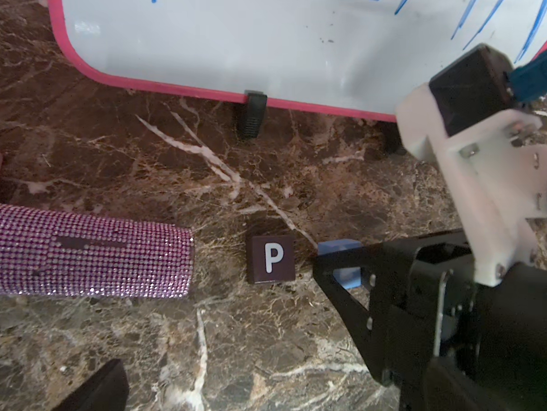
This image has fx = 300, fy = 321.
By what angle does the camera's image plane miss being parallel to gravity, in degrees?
66°
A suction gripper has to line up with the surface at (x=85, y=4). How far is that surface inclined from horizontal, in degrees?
56°
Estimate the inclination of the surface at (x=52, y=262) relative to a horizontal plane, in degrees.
13°
